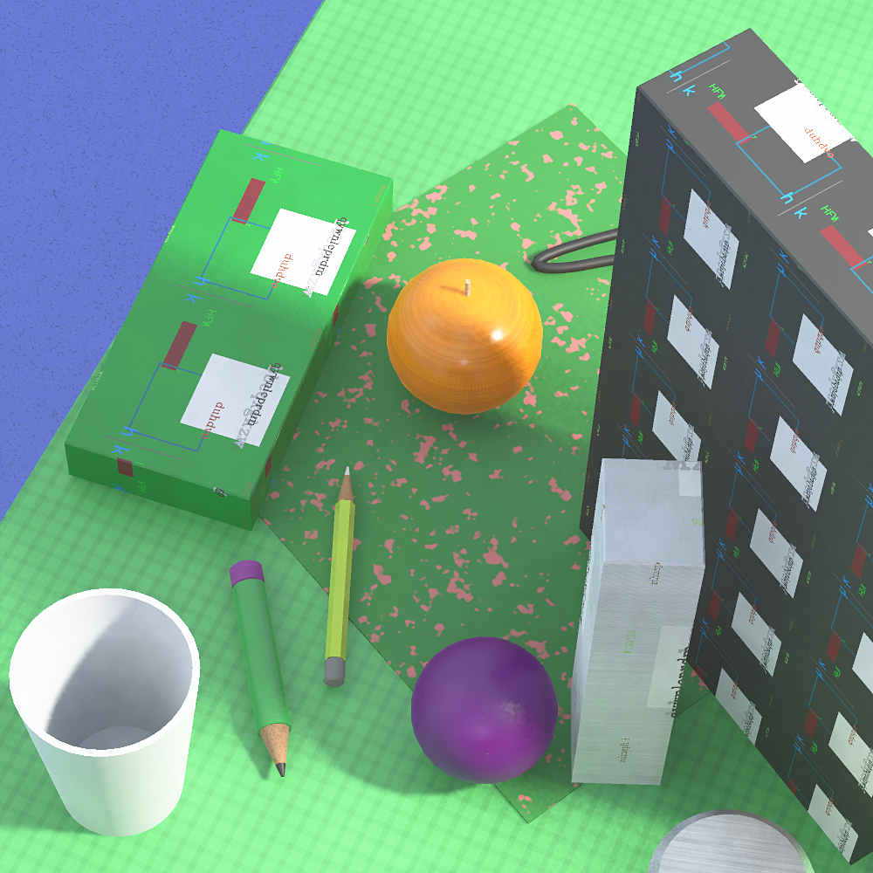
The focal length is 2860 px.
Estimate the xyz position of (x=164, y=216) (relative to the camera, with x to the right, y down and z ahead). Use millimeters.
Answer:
(-248, -201, 2602)

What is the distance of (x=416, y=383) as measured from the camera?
1.324 m

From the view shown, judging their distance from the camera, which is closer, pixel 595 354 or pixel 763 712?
pixel 763 712

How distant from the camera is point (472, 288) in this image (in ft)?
4.315

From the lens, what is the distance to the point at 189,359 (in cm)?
133.7

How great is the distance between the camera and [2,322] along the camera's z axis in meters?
2.534

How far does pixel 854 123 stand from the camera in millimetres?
1462

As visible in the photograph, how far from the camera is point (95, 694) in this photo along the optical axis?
1.239 m

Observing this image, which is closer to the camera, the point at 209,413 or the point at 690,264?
the point at 690,264

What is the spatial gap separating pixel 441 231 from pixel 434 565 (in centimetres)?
19.1

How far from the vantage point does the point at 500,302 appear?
1.314 m

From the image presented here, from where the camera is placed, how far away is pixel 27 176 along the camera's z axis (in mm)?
2623

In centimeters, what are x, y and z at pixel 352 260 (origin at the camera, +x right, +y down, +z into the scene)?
(-4.0, -8.4, 137.0)

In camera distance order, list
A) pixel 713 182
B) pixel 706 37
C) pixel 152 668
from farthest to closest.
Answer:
pixel 706 37, pixel 152 668, pixel 713 182

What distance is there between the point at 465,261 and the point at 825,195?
1.068 ft

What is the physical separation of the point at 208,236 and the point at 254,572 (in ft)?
0.592

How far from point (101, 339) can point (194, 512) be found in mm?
1223
